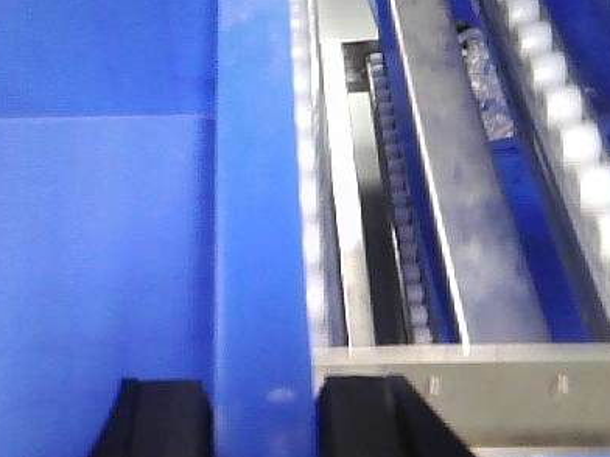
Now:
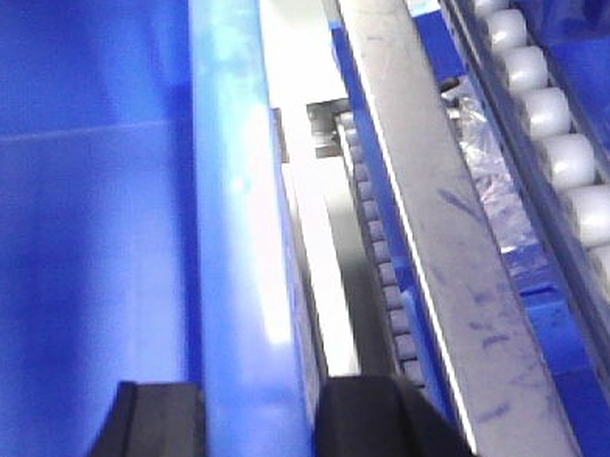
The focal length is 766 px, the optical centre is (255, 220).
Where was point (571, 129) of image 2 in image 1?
[552, 48]
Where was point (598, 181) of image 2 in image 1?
[566, 82]
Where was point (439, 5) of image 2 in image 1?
out of view
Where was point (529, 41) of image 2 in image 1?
out of view
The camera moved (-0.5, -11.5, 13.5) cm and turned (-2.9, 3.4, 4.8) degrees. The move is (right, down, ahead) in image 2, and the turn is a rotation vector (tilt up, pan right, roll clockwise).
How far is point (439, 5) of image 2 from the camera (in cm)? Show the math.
In image 1: out of view, so can't triangulate
Estimated depth: about 51.0 cm
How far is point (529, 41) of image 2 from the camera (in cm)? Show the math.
In image 1: out of view, so can't triangulate
Estimated depth: about 47.3 cm
